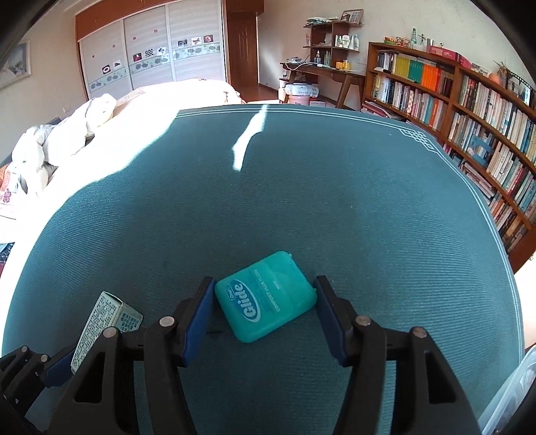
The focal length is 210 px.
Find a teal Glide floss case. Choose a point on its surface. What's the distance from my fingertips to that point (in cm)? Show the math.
Where the fingertips would meet: at (265, 285), depth ≈ 12.9 cm
Teal Glide floss case: at (266, 295), depth ≈ 10.4 cm
Forward = object depth − fingertip depth = 10.4 − 12.9 = -2.5 cm
Right of the fingertips ≈ 0.0 cm
Down from the fingertips ≈ -0.1 cm
Total distance = √(forward² + right² + down²) = √((-2.5)² + 0.0² + (-0.1)²) = 2.5 cm
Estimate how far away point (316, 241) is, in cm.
14.2
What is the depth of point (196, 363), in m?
0.09
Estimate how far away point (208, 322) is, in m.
0.11
